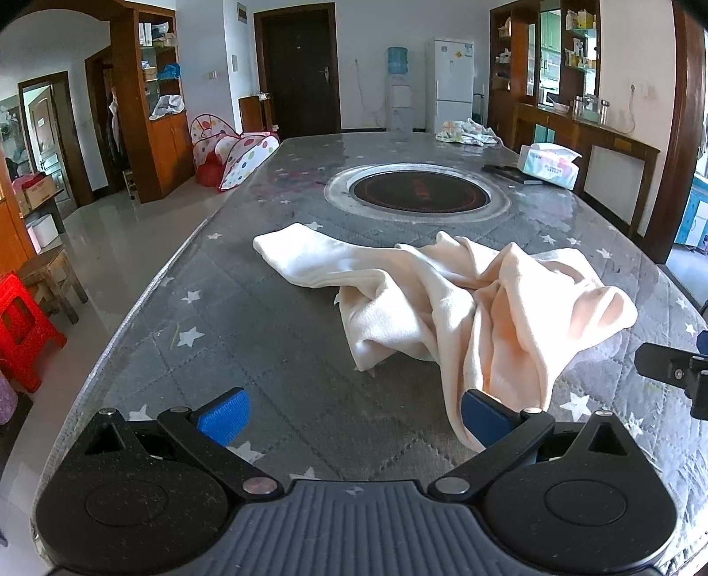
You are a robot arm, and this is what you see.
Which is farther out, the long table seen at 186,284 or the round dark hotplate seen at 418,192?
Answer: The round dark hotplate
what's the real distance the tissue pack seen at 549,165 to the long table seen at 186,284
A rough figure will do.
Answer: 68 cm
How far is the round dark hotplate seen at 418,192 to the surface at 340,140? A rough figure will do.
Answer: 50 cm
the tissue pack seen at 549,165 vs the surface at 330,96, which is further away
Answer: The surface at 330,96
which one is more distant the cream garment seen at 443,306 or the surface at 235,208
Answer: The surface at 235,208
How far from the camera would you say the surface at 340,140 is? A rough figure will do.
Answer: 89 cm
